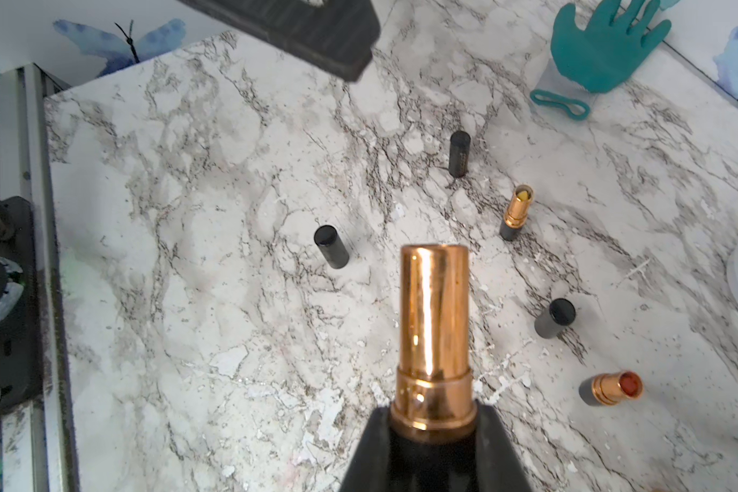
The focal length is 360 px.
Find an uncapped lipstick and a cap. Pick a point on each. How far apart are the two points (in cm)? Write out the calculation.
Uncapped lipstick: pixel (516, 212), depth ≈ 29.9 cm
Cap: pixel (331, 247), depth ≈ 30.0 cm
Gap in the image plane ≈ 15.5 cm
Depth gap = 30.0 - 29.9 = 0.1 cm
Distance = sqrt(gap in the image plane^2 + depth gap^2) = sqrt(15.5^2 + 0.1^2) = 15.5 cm
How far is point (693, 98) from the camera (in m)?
0.42
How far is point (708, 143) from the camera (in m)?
0.39
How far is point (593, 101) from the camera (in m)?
0.41
